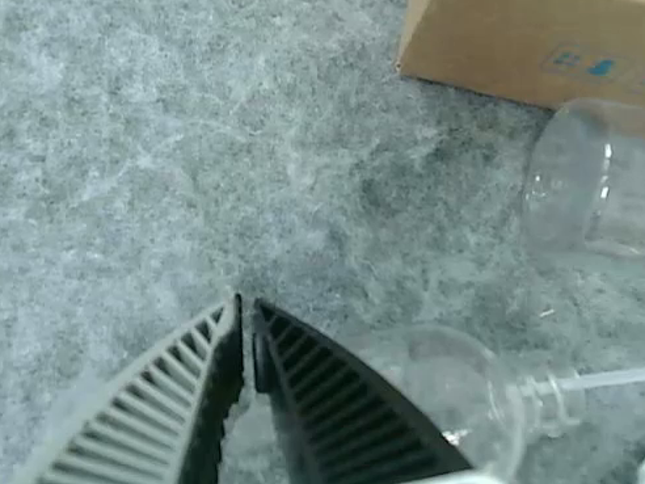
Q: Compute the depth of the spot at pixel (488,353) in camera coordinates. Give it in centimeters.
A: Roughly 15.7 cm.
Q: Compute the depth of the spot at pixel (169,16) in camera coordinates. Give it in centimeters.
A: Roughly 17.0 cm.
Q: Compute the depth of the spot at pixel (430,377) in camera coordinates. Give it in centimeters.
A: Roughly 15.4 cm.
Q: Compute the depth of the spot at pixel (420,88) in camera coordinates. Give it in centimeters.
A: Roughly 17.3 cm.
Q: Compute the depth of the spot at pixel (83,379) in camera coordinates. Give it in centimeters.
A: Roughly 15.0 cm.
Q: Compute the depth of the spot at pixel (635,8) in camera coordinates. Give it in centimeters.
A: Roughly 15.4 cm.
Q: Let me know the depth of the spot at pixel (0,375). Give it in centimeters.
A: Roughly 14.8 cm.
